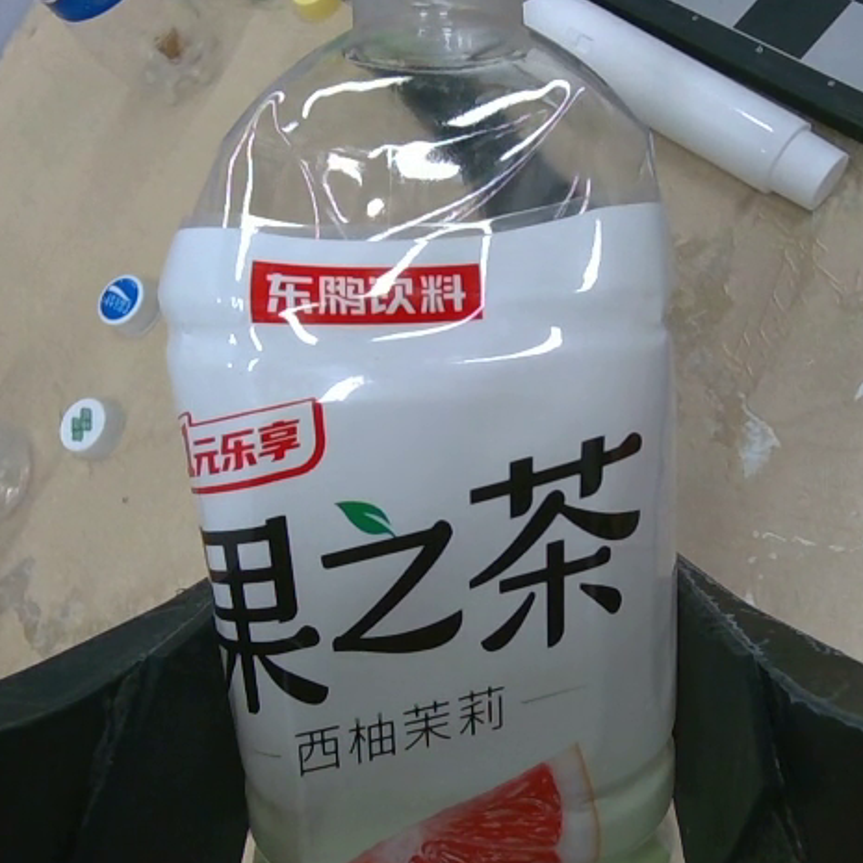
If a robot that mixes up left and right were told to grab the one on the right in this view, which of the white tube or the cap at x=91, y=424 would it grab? The cap.
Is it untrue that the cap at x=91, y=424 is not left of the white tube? Yes.
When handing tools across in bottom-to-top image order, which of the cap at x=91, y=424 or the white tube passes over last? The white tube.
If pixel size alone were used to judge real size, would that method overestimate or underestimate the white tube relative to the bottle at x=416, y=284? Underestimate.
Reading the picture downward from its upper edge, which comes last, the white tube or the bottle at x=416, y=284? The bottle.
